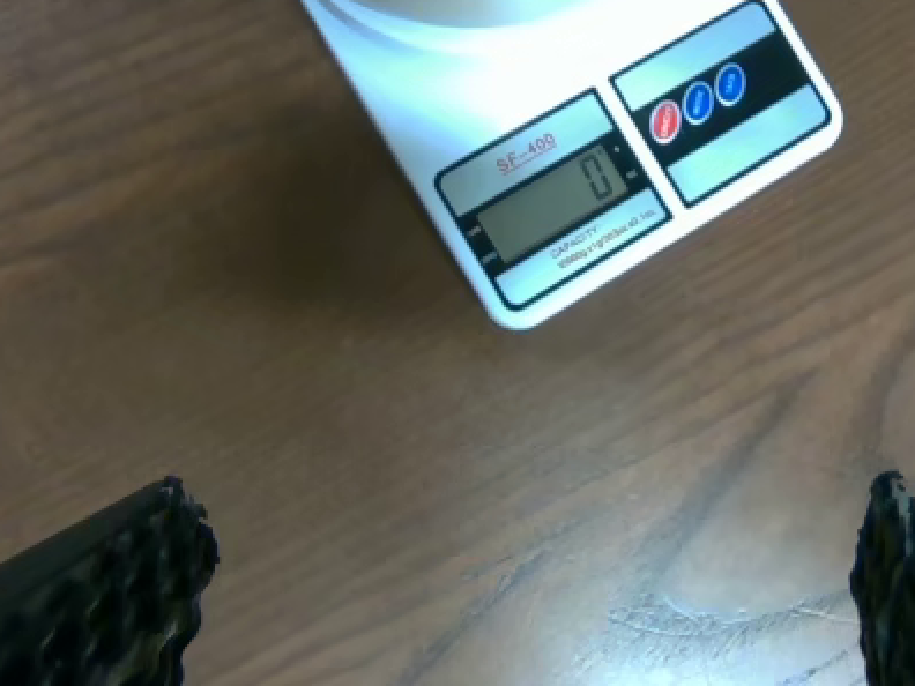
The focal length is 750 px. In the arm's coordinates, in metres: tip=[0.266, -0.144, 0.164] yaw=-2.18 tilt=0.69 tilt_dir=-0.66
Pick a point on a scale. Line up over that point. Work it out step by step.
Scale: at (588, 123)
Spot straight below the gripper: (515, 481)
Gap right in the image: about 0.023 m
Gap up in the image: about 0.124 m
Image right, in the arm's axes = (cos(yaw), sin(yaw)) = (cos(-2.18), sin(-2.18)) = (-0.572, -0.820)
Image up, in the arm's axes = (-sin(yaw), cos(yaw)) = (0.820, -0.572)
Move = gap right * image right + gap up * image up = 0.023 * (-0.572, -0.820) + 0.124 * (0.820, -0.572) = (0.089, -0.090) m
Goal = tip + move = (0.266, -0.144) + (0.089, -0.090) = (0.355, -0.234) m
Distance to move = sqrt(0.089^2 + (-0.090)^2) = 0.127 m
Lined up before the move (within 0.02 m)? 0.127 >= 0.02, so no
